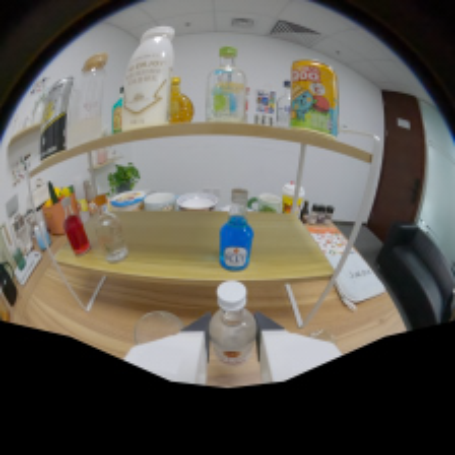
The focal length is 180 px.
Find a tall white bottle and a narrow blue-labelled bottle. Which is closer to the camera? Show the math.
Tall white bottle: at (151, 94), depth ≈ 11.7 cm
Narrow blue-labelled bottle: at (236, 236), depth ≈ 19.8 cm
Compare the depths: 11.7 < 19.8
Answer: tall white bottle
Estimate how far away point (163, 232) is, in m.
0.294
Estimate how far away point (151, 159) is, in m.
1.814
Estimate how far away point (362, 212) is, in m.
0.161
